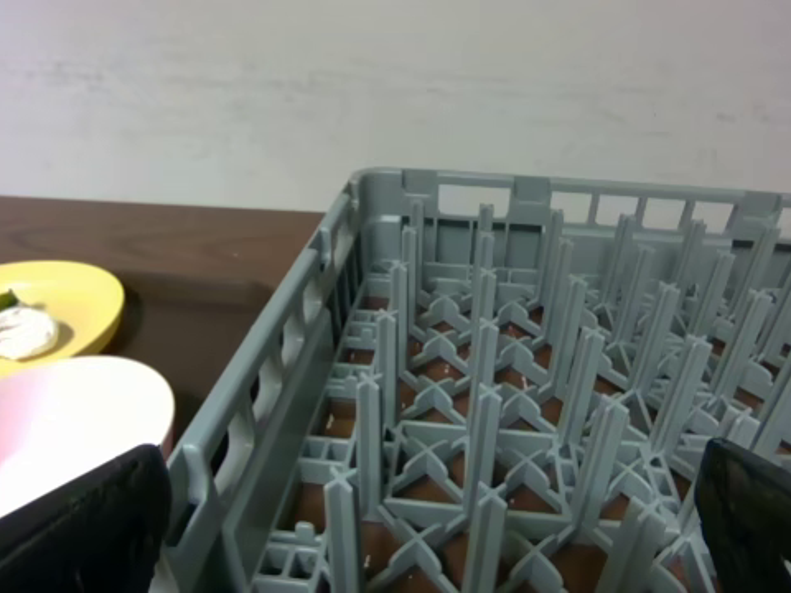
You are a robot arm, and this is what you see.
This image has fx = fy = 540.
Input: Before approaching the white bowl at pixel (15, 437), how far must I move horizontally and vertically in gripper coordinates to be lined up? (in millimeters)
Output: The in-plane displacement from the gripper axis to the white bowl at pixel (15, 437) amounts to 218 millimeters to the left and 116 millimeters down.
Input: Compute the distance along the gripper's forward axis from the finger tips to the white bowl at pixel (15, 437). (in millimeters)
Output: About 152 millimeters.
